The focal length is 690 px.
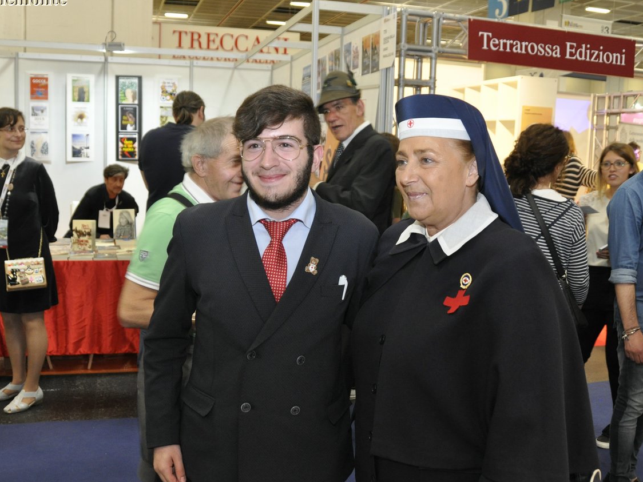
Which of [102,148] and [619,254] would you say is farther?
[102,148]

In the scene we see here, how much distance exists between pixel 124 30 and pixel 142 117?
3.12 feet

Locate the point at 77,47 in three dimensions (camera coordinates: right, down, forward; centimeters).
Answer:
(-234, -186, 670)

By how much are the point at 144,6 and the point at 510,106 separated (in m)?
6.39

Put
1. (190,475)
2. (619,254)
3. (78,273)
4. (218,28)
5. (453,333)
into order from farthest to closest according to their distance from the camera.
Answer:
(218,28) → (78,273) → (619,254) → (190,475) → (453,333)

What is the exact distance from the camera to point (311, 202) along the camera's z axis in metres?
1.72

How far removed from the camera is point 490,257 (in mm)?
1414

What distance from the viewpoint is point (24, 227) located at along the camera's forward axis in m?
4.21

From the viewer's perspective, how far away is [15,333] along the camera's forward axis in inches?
171

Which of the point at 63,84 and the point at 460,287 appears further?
the point at 63,84

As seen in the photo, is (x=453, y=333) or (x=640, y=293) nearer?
(x=453, y=333)

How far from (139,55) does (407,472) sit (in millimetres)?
6668

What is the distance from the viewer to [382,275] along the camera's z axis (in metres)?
1.62

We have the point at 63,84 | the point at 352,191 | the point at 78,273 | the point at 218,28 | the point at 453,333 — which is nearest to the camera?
the point at 453,333

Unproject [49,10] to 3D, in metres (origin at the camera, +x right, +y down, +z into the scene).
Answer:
(-2.87, -2.43, 7.40)

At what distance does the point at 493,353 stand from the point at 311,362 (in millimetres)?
435

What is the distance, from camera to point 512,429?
1315 millimetres

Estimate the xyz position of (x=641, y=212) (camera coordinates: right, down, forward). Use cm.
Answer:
(137, -12, 294)

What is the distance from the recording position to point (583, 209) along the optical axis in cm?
419

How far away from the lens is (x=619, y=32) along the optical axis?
1651cm

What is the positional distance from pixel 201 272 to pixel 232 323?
15 cm

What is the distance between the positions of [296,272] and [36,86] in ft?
22.6

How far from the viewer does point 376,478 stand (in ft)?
5.08
